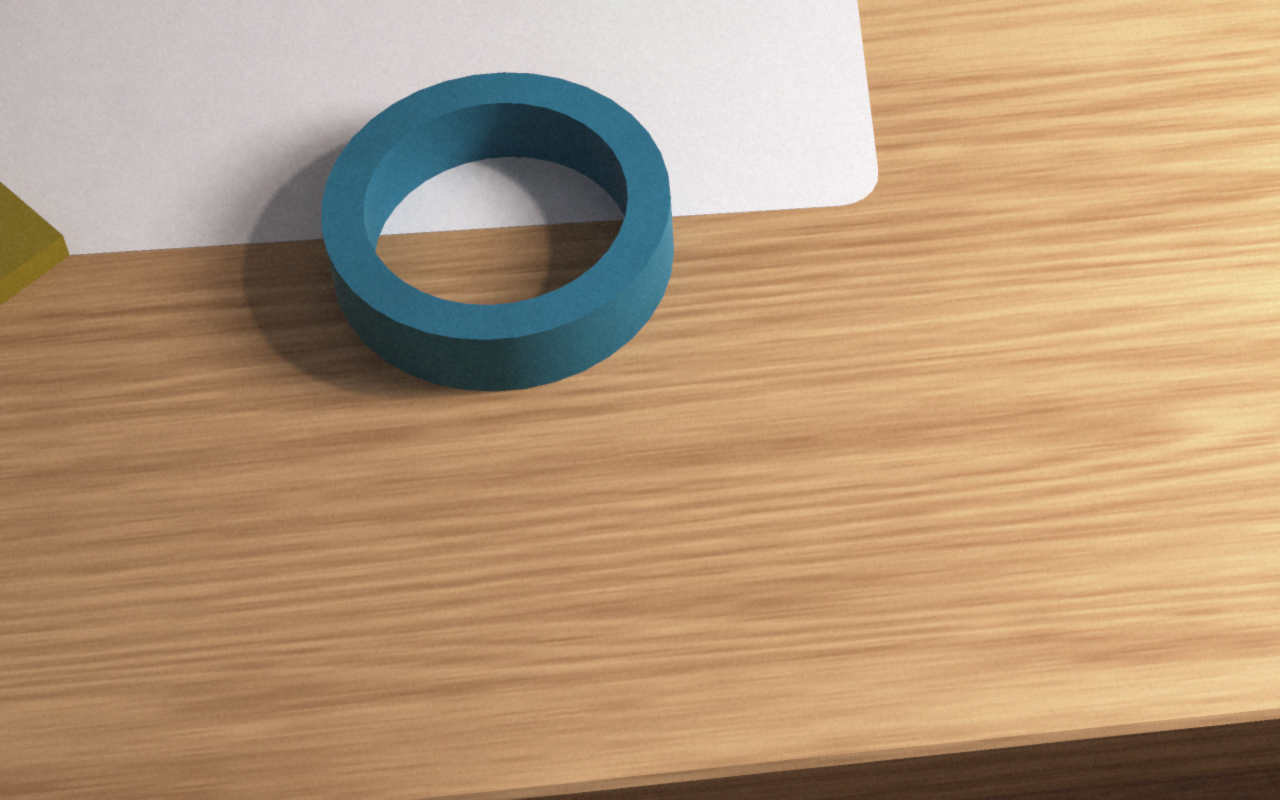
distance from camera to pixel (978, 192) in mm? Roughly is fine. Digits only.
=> 819
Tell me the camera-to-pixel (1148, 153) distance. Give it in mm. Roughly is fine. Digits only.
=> 825
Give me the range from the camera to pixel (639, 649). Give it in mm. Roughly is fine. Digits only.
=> 731
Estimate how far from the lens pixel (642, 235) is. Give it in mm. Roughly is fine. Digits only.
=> 784
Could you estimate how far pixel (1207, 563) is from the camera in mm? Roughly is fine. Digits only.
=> 739
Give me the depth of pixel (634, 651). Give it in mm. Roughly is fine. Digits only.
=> 731
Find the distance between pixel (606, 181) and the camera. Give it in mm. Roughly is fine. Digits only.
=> 822
